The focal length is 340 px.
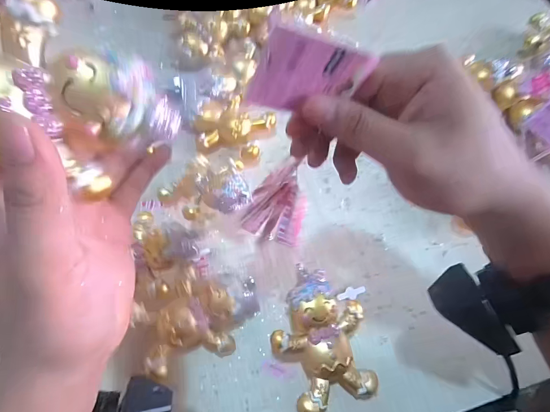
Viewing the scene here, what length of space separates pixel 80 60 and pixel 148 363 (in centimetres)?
24.6

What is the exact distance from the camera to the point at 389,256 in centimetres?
36.8

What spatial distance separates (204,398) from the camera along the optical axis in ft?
0.967

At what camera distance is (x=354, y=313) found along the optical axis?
30.9cm

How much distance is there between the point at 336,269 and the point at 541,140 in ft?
1.027

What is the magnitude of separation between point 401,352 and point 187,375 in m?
0.203

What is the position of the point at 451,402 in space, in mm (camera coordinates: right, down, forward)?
(160, 179, 306)

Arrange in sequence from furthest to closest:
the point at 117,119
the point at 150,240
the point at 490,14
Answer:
the point at 490,14, the point at 150,240, the point at 117,119

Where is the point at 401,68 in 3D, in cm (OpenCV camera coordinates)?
(6.5, -7.1, 17.5)

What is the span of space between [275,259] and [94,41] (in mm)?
447

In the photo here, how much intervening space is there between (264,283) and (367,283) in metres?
0.108

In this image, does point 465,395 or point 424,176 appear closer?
point 424,176

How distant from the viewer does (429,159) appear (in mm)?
167

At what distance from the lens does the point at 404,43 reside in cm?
53.5

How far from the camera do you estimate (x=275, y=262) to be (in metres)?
0.357

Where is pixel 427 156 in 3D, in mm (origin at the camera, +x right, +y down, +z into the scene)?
(75, -24, 166)

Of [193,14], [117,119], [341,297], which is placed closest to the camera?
[117,119]

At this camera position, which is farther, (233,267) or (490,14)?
(490,14)

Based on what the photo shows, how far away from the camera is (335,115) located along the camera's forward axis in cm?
18.1

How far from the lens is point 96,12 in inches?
20.96

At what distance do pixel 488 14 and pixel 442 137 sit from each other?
0.555 m

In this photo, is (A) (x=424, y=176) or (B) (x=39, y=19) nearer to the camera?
(A) (x=424, y=176)

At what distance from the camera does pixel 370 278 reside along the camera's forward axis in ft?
1.163
